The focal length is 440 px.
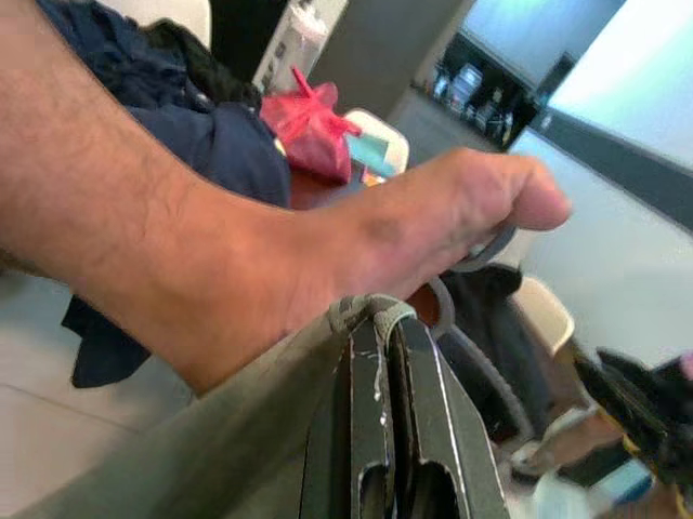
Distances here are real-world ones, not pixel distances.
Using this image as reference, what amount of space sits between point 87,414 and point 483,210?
3.154ft

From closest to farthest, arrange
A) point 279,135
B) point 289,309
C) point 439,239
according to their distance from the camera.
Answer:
point 289,309 < point 439,239 < point 279,135

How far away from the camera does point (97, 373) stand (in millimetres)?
397

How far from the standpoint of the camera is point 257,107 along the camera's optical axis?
0.550 m

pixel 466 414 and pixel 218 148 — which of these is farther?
pixel 218 148

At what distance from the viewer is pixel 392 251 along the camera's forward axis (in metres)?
0.201

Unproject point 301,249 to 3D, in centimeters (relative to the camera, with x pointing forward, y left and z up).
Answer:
(18.8, 2.0, 0.5)

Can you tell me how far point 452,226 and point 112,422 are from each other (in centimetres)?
93.9

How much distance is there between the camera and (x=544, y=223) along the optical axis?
0.728ft

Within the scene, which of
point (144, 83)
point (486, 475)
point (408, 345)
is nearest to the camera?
point (486, 475)

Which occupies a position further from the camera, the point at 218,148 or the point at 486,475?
the point at 218,148

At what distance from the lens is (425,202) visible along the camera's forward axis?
204 mm

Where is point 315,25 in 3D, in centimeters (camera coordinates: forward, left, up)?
(77.1, 5.9, 42.6)

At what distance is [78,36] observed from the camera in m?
0.472

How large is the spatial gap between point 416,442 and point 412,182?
159 mm

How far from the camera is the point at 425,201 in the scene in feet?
0.670

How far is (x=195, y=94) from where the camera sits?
49.4 centimetres

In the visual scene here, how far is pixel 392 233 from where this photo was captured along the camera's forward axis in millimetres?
200

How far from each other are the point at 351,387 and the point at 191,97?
0.500 metres

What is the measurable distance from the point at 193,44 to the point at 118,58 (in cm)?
9.5

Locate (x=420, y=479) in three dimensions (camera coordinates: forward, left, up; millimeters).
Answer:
(64, -11, -32)

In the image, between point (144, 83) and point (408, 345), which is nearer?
point (408, 345)

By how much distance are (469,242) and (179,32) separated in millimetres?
505
